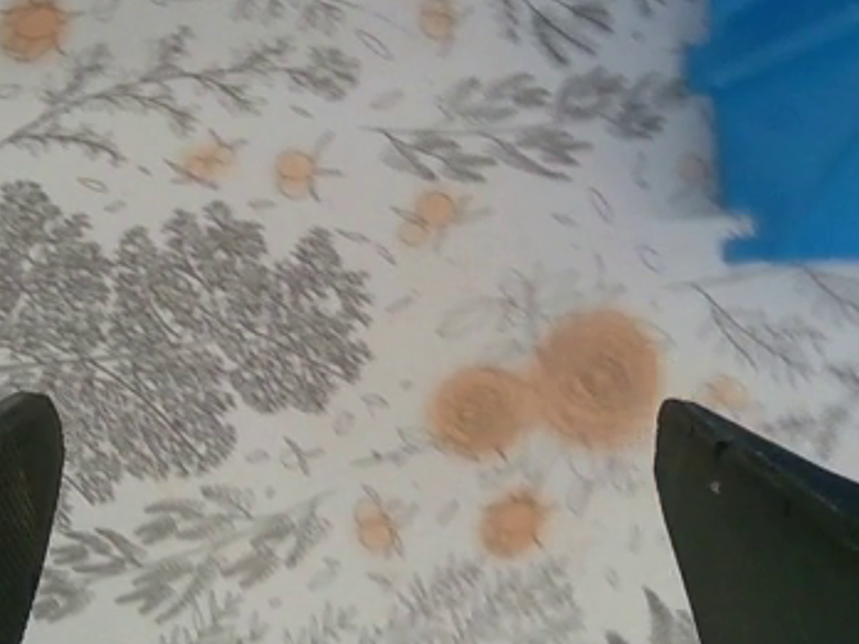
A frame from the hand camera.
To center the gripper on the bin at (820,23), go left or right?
Right.

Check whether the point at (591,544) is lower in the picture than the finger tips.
Yes.

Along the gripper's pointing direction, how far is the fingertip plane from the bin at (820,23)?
0.129 m.

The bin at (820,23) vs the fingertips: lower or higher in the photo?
Higher.

